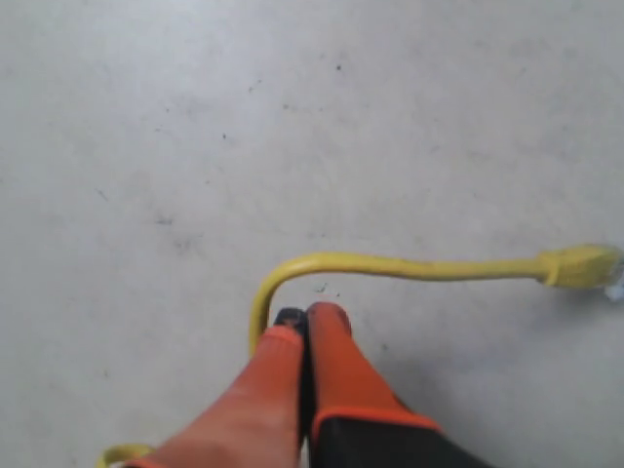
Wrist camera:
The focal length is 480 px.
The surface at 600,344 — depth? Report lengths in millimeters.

159 millimeters.

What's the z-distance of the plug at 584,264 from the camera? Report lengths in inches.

5.6 inches.

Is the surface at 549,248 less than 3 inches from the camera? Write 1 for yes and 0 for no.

0

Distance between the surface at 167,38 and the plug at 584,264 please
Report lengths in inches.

6.3 inches.

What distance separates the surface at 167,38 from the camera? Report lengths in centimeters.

17.8 centimeters.

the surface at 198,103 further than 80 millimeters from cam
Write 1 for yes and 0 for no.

1

